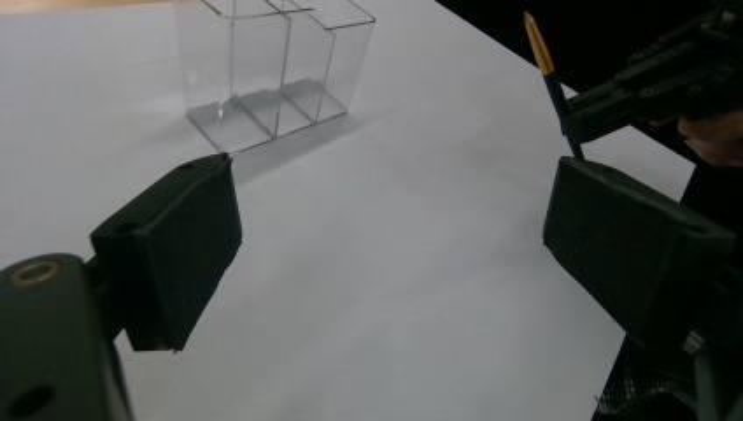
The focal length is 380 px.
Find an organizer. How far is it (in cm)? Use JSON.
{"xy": [274, 51], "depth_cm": 23.4}
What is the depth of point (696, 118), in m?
0.23
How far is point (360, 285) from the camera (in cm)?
23.5
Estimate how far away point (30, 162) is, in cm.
22.6
